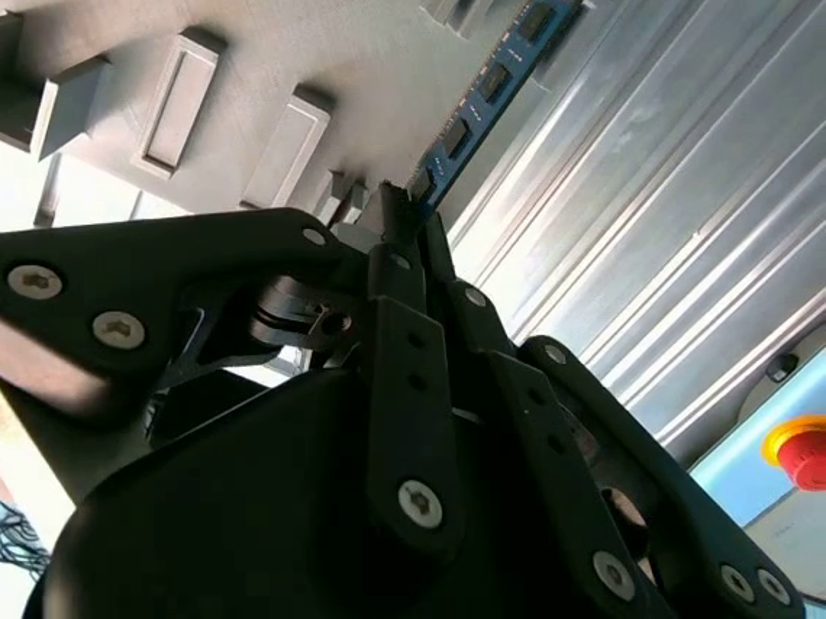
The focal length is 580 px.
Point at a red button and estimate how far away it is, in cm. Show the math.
Position in the image: (802, 455)
Endpoints: (801, 434), (801, 489)
Size in the image = 489 - 434 = 55 px
Real size ≈ 2.6 cm
Depth = focal length · real size / size in the image = 580 · 2.6 / 55 = 27.4 cm
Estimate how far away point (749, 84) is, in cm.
23.4
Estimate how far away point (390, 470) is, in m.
0.07
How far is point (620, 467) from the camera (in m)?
0.10
